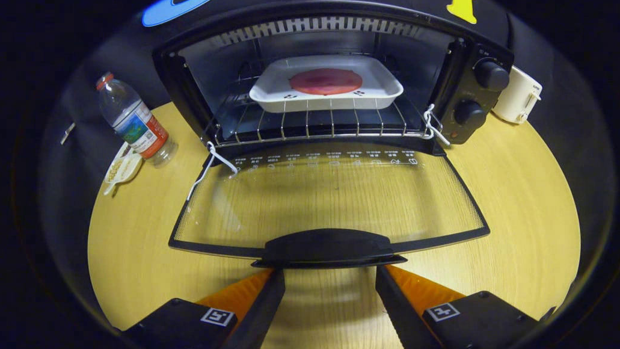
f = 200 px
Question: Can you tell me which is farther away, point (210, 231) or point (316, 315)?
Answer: point (210, 231)

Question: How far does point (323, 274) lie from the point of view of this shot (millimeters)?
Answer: 155mm

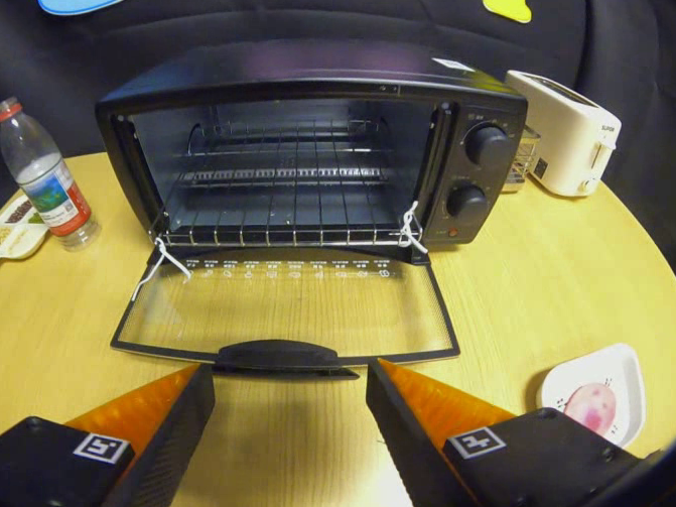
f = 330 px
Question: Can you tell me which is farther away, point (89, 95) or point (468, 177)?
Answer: point (89, 95)

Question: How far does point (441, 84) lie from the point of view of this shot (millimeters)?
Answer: 193mm

